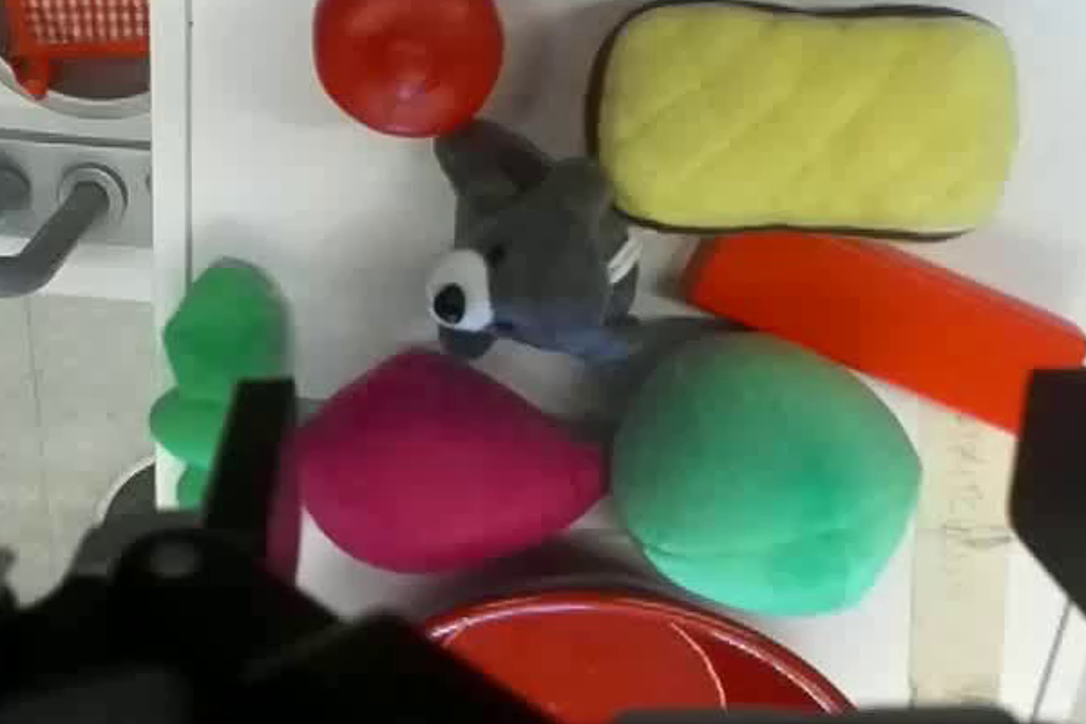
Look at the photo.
(1) Find a green plush toy. Give the pixel, then the depth in millimeters.
Solution: (768, 471), 284 millimetres
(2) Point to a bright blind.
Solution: not in the image
(3) Where in the image do you see the yellow plush, and how far from the camera (in millimeters)?
Solution: (806, 116), 264 millimetres
(4) Find the distance between the grey plush at (543, 265) and the camera. No need to be exact.
Solution: 278 millimetres
